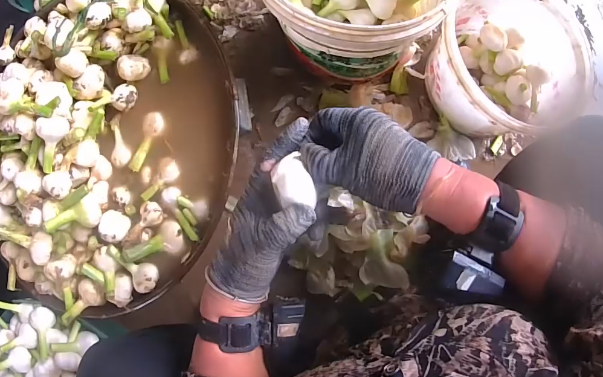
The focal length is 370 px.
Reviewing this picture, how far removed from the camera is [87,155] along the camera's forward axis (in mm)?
534

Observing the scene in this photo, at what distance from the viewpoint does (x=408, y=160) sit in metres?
0.272

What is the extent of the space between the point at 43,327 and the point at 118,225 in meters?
0.279

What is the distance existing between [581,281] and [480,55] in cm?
53.2

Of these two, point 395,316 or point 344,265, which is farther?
point 344,265

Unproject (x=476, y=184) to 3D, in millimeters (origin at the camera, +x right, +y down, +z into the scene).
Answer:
(135, -4, 265)

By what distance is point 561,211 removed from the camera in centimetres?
25.7

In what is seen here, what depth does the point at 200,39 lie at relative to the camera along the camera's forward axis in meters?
0.541

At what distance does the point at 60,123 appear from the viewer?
0.461 meters

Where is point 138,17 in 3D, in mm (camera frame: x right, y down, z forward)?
(-257, -277, 511)

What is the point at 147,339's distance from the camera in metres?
0.374

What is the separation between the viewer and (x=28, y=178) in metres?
0.474

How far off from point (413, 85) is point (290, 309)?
1.778ft

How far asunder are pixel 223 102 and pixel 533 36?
55.3 cm

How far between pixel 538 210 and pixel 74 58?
0.624 meters

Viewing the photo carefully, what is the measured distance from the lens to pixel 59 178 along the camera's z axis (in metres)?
0.486

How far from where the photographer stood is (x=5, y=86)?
402 mm

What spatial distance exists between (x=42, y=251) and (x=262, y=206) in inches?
17.74

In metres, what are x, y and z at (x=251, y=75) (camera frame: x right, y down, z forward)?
(-0.100, -0.231, 0.732)
